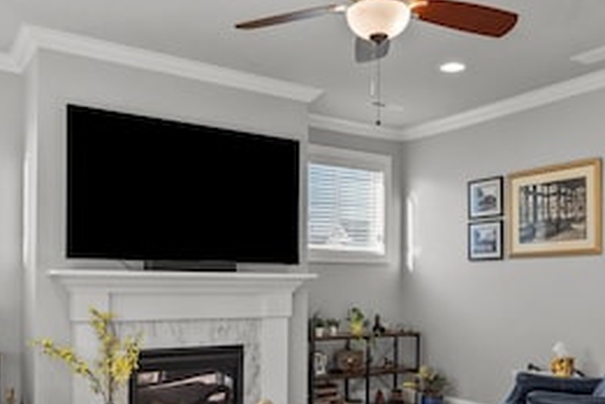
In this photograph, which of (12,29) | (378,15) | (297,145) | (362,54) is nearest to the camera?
(378,15)

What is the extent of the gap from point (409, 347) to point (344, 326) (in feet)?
2.31

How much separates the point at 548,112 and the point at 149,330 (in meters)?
3.21

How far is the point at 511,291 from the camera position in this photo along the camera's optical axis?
5.18 metres

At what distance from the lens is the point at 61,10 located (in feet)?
12.6

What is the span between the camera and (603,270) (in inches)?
178

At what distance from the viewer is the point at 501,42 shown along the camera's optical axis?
13.5 feet

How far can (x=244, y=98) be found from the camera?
488 cm

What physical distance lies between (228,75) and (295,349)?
1.95 m

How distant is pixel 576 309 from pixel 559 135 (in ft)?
4.12

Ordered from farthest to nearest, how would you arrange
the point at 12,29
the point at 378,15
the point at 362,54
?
1. the point at 12,29
2. the point at 362,54
3. the point at 378,15

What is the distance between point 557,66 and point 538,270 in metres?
1.46

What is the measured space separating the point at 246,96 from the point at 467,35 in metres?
1.59

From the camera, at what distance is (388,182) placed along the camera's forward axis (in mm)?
6258

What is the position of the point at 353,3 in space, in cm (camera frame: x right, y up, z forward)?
(21, 77, 284)

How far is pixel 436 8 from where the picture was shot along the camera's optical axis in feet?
9.33

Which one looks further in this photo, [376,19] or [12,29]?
[12,29]

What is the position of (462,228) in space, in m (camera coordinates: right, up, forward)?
(1.35, -0.24, 5.70)

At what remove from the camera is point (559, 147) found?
4.92 m

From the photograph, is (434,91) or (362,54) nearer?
(362,54)

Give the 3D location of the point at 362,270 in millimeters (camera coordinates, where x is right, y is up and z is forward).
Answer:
(547, -621, 6019)

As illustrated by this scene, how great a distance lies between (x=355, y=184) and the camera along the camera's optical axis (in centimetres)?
613

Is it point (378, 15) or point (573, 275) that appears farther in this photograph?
point (573, 275)
